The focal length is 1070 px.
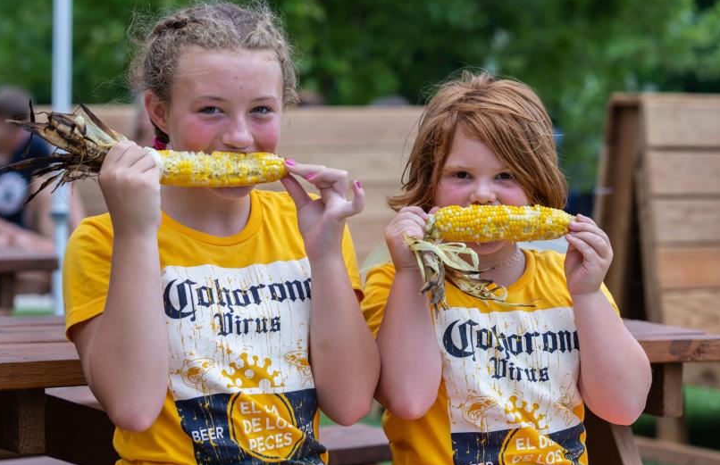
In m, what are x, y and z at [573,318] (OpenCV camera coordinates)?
(0.51, 0.21, 2.59)

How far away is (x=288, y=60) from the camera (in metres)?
2.62

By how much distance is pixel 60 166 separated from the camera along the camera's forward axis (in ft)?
7.60

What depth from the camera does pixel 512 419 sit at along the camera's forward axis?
249 cm

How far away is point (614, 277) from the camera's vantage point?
18.0 ft

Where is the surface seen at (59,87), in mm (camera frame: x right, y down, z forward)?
(-1917, -923, 6816)

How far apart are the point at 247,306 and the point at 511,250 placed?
2.31 feet

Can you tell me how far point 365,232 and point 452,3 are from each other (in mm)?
4379

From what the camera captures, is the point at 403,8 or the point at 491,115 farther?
the point at 403,8

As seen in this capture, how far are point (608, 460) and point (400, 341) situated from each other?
0.88m

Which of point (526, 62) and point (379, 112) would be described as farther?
point (526, 62)

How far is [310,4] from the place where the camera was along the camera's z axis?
1005cm

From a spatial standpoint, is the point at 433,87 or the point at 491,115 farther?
the point at 433,87

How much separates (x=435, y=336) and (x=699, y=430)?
13.6ft

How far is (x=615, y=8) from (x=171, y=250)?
9.17 metres

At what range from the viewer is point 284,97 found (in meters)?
2.67

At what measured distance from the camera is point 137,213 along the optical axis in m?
2.19

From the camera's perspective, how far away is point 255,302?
2433 millimetres

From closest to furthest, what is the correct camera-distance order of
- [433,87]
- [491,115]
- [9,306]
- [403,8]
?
[491,115] < [433,87] < [9,306] < [403,8]

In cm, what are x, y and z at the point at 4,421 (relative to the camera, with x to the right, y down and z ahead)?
(-82, 44, 249)

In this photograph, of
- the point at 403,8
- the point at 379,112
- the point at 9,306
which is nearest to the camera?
the point at 9,306

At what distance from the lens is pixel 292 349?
2439mm

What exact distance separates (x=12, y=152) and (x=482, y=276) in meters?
5.29
